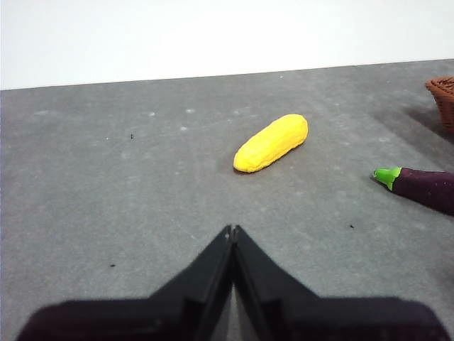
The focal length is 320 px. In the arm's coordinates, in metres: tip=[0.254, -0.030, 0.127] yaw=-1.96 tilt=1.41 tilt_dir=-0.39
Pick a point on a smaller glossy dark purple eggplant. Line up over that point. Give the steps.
Smaller glossy dark purple eggplant: pixel (424, 188)
Where the gripper would land: below the image
Error right in the image ≈ 0.191 m
Error up in the image ≈ 0.169 m
Image right, in the arm's axes = (cos(yaw), sin(yaw)) = (cos(-1.96), sin(-1.96)) = (-0.379, -0.925)
Image up, in the arm's axes = (-sin(yaw), cos(yaw)) = (0.925, -0.379)
Move = error right · image right + error up · image up = 0.191 · (-0.379, -0.925) + 0.169 · (0.925, -0.379) = (0.084, -0.241) m
New position = tip + move = (0.254, -0.030) + (0.084, -0.241) = (0.338, -0.271) m
Distance to move = √(0.084² + (-0.241)²) = 0.255 m
Lined up before moving (within 0.02 m)? 0.255 ≥ 0.02, so no
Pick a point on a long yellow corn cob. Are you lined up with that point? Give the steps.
Long yellow corn cob: pixel (272, 142)
Where the gripper would land: below the image
Error right in the image ≈ 0.048 m
Error up in the image ≈ 0.248 m
Image right, in the arm's axes = (cos(yaw), sin(yaw)) = (cos(-1.96), sin(-1.96)) = (-0.379, -0.925)
Image up, in the arm's axes = (-sin(yaw), cos(yaw)) = (0.925, -0.379)
Move = error right · image right + error up · image up = 0.048 · (-0.379, -0.925) + 0.248 · (0.925, -0.379) = (0.211, -0.138) m
New position = tip + move = (0.254, -0.030) + (0.211, -0.138) = (0.465, -0.168) m
Distance to move = √(0.211² + (-0.138)²) = 0.252 m
Lined up (within 0.02 m)? 0.252 ≥ 0.02, so no
